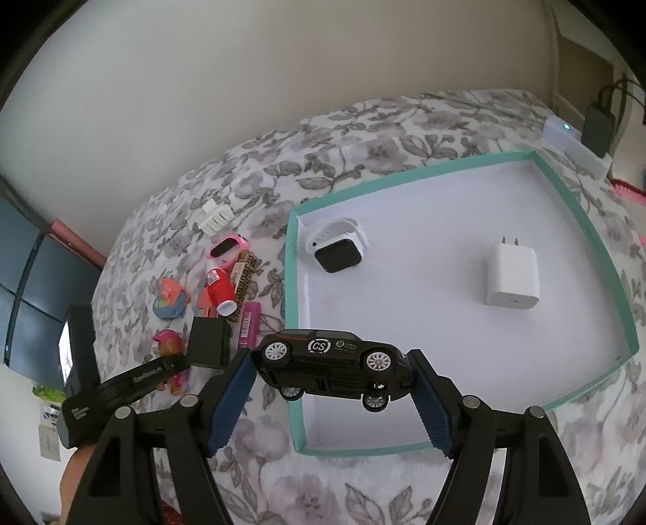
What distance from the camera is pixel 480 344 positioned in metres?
0.158

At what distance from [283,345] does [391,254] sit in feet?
0.487

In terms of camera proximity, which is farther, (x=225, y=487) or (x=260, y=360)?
(x=225, y=487)

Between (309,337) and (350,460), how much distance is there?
127mm

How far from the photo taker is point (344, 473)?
0.153 m

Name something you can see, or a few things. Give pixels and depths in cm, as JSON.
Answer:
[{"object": "white smartwatch", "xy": [337, 246], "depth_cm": 20.9}, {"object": "white charger plug", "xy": [512, 278], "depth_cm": 14.2}, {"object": "teal-rimmed white tray", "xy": [292, 282], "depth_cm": 22.1}, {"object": "black toy car", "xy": [333, 366], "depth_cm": 9.5}]

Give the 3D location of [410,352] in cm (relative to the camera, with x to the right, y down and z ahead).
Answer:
(3.8, 3.1, 10.6)

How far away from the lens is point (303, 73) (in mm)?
362

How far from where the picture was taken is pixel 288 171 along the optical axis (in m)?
0.341

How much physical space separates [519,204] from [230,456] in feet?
1.261

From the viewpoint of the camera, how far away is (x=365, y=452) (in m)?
0.138

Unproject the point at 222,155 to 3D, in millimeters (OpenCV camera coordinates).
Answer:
(-257, -315, 510)

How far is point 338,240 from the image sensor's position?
205 mm

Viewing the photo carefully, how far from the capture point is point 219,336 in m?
0.229

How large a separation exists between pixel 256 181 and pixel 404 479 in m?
0.412

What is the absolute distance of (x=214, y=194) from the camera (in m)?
0.421

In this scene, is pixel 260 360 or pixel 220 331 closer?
pixel 260 360

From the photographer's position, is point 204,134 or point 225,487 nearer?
point 225,487
